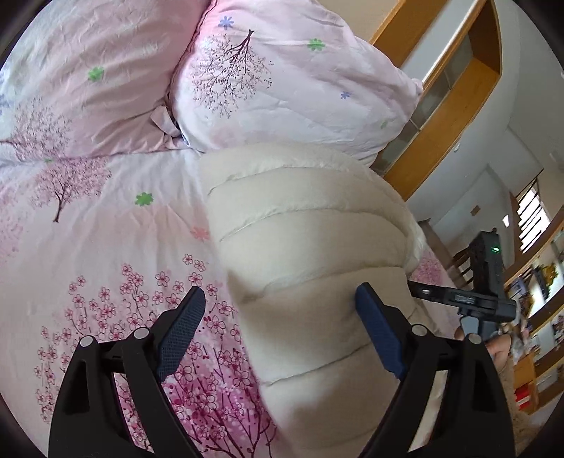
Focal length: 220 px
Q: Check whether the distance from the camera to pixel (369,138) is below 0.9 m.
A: yes
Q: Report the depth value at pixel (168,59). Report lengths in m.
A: Roughly 0.198 m from the viewpoint.
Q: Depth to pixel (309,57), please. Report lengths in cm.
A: 23.1 cm, roughly.
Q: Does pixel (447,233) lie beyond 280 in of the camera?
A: no
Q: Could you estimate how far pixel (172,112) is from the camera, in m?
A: That's 0.265 m.
